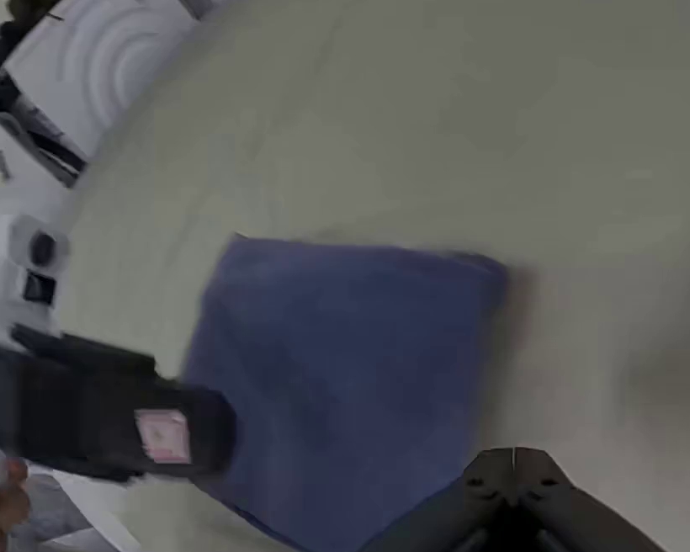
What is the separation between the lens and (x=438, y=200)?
0.305 meters

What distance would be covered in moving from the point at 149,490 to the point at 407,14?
53.8 cm

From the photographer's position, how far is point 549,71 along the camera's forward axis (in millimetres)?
310

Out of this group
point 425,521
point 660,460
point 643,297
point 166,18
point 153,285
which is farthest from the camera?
point 166,18

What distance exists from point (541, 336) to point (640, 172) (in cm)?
11.1

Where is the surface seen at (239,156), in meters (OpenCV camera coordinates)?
(-0.121, -0.126, 0.521)

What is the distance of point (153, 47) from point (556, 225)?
1.426m

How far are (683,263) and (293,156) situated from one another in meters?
0.352

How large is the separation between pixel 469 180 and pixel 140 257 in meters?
0.414

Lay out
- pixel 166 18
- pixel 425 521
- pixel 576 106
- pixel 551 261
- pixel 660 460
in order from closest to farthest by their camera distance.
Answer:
1. pixel 425 521
2. pixel 660 460
3. pixel 551 261
4. pixel 576 106
5. pixel 166 18

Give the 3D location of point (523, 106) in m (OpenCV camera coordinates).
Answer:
(0.121, -0.121, 0.306)

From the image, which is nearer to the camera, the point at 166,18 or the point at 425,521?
the point at 425,521

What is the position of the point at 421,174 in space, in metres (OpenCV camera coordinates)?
(0.052, -0.071, 0.330)

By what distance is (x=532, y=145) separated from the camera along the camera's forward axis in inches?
11.11

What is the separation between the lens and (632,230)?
0.212m

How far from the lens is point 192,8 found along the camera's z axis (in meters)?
1.503

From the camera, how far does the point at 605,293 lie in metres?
0.206

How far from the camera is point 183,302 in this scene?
43.8 centimetres

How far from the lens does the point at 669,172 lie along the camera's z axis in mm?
213

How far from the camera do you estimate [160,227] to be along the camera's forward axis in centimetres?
56.0

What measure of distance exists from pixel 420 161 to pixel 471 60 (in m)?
0.119

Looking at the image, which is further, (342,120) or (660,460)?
(342,120)

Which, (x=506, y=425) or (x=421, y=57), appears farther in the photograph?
(x=421, y=57)
